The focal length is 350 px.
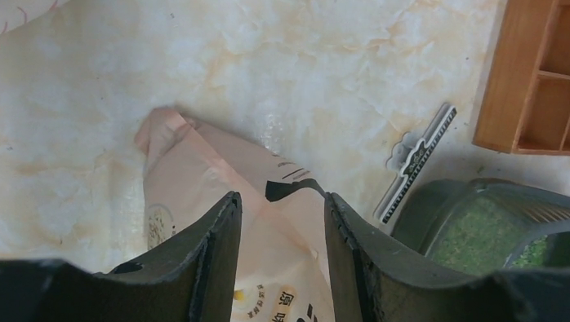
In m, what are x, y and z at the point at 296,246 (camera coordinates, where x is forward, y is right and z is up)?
(0.191, 0.006, -0.046)

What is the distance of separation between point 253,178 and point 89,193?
0.446 ft

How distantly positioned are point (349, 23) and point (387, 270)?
0.283 meters

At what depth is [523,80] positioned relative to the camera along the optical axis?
1.197 feet

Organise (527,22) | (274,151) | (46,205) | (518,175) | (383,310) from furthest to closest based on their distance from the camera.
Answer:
(518,175), (527,22), (274,151), (46,205), (383,310)

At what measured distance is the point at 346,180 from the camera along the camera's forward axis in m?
0.359

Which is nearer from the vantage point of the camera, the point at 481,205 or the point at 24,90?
the point at 24,90

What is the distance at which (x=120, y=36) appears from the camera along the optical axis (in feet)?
0.803

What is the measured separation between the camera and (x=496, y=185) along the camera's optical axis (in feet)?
1.129

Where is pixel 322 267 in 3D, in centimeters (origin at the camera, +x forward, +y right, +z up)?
(18.8, 2.0, -5.7)

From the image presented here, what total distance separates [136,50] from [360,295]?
9.37 inches

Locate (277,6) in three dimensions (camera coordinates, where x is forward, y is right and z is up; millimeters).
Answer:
(283, -6, 125)

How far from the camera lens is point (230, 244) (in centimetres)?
11.5

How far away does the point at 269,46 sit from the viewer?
0.289 m

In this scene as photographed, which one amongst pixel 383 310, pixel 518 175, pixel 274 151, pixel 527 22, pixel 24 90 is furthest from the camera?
pixel 518 175

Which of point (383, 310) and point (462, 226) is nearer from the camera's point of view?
point (383, 310)

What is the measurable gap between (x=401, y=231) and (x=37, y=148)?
0.345 metres

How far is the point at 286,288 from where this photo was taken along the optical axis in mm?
189

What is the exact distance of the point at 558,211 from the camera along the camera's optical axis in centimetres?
35.8

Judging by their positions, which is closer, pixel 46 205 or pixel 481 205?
pixel 46 205

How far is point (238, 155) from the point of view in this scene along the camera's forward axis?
0.243 metres

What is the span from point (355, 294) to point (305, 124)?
0.245 meters

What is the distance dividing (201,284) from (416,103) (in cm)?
34.2
